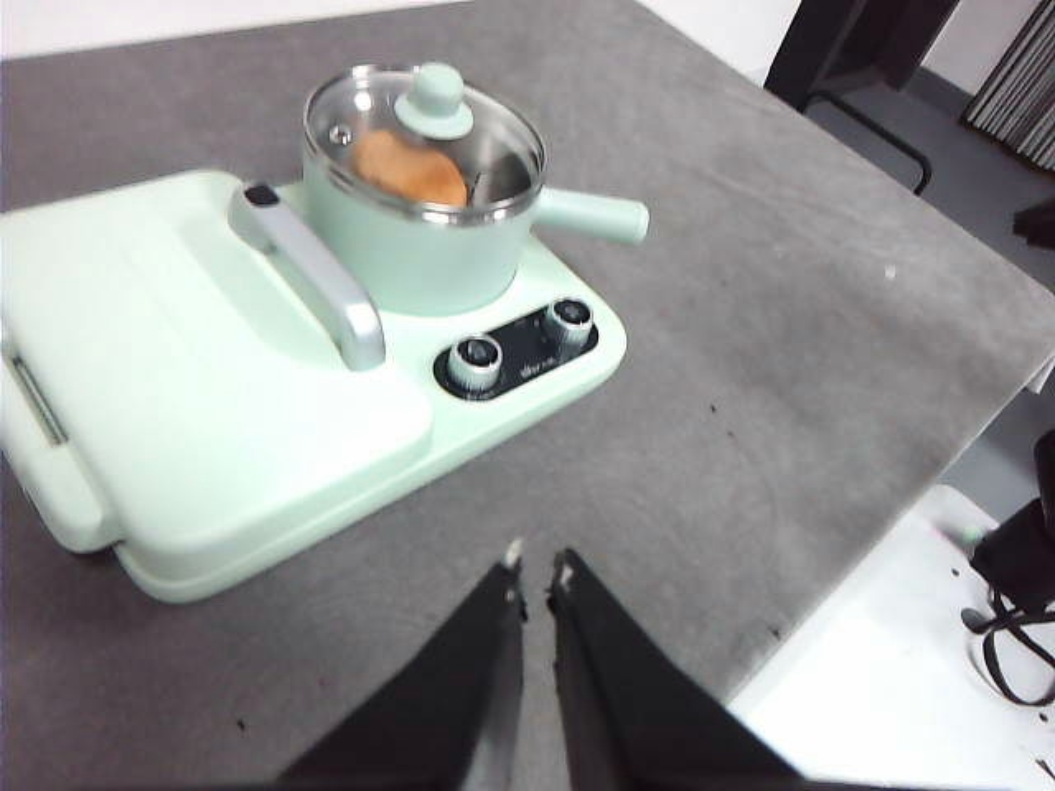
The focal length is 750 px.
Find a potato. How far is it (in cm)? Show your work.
Position in the image: (414, 170)
Edge pixels: (352, 145), (468, 195)
Size in pixels = √((468 - 352)² + (195 - 145)²) = 126 px
Physical size ≈ 7.7 cm
Distance = focal length · physical size / size in pixels = 750 · 7.7 / 126 = 45.8 cm
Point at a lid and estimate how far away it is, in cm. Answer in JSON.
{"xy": [497, 157], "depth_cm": 50.2}
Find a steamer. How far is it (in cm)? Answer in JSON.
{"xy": [414, 254], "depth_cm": 46.1}
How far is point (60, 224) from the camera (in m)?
0.435
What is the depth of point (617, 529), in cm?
50.7
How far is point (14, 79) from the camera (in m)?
0.643
